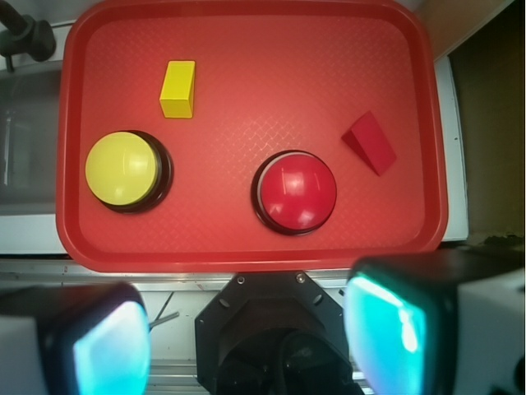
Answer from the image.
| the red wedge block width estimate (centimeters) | 3.8 |
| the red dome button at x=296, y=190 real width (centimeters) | 8.4 |
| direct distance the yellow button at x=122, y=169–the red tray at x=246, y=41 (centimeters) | 19.9 |
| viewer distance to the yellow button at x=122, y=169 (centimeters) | 24.8 |
